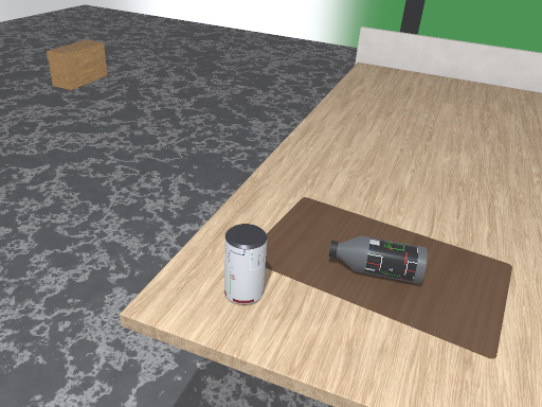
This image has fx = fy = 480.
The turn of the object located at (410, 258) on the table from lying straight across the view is 13°.
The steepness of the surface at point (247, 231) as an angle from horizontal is 0°.
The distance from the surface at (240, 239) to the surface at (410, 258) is 12 inches.
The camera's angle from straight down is 58°.
